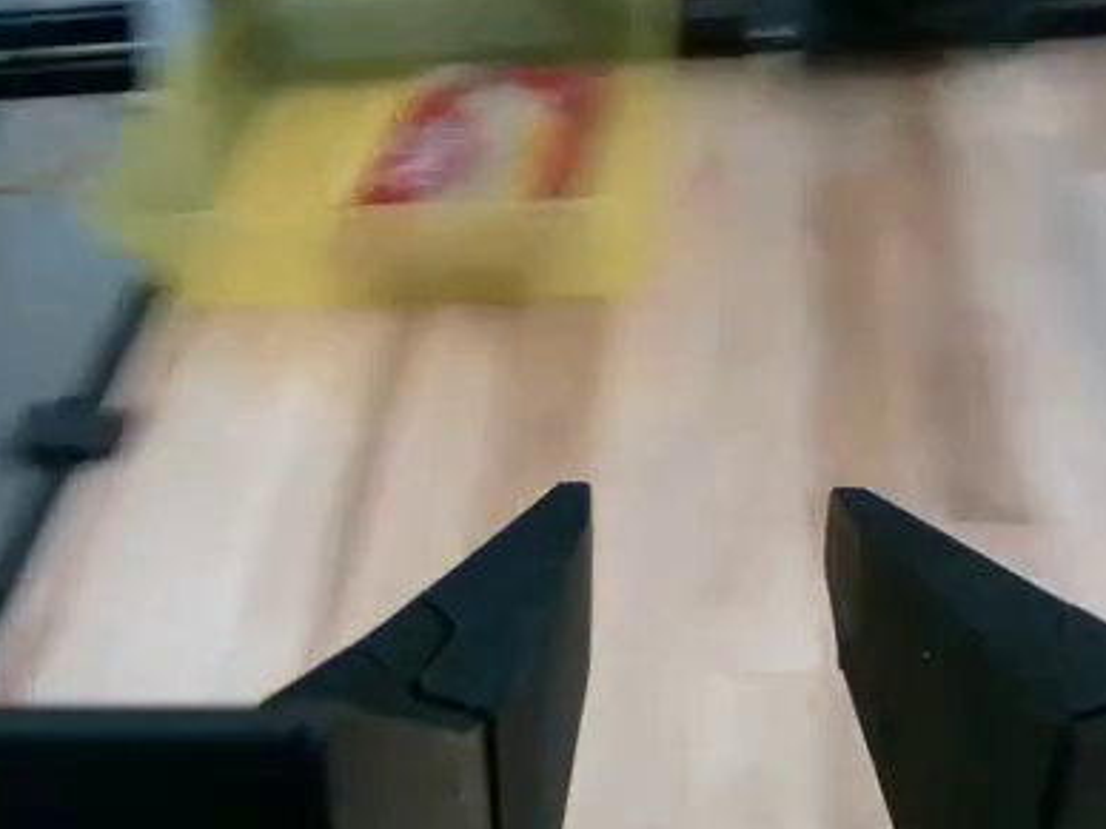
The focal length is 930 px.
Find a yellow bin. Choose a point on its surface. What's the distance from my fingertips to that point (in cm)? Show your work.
Where the fingertips would meet: pixel (718, 524), depth ~ 10.9 cm
Yellow bin: pixel (203, 223), depth ~ 41.1 cm
Ahead = object depth - fingertip depth = 41.1 - 10.9 = 30.2 cm
Right of the fingertips ~ -19.9 cm
Down from the fingertips ~ -8.2 cm
Straight-line distance = sqrt(ahead**2 + right**2 + down**2) = sqrt(30.2**2 + (-19.9)**2 + (-8.2)**2) = 37.1 cm
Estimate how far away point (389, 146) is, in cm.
49.0
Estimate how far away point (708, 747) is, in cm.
30.7
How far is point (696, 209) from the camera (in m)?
0.456
